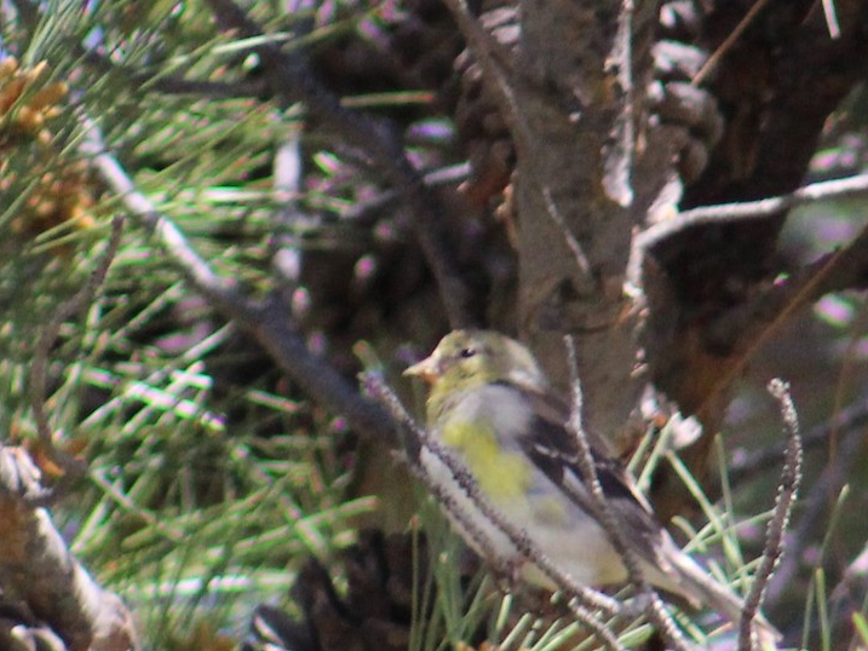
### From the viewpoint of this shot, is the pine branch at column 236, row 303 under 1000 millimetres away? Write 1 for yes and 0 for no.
1

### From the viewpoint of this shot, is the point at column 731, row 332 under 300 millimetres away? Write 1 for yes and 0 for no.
0

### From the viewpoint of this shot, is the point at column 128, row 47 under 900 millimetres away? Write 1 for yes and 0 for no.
1

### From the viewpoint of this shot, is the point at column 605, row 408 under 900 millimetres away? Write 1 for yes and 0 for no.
1

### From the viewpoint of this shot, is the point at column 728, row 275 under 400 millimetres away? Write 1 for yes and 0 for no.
0

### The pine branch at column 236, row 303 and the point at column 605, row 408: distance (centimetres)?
Straight line: 11.6 centimetres.

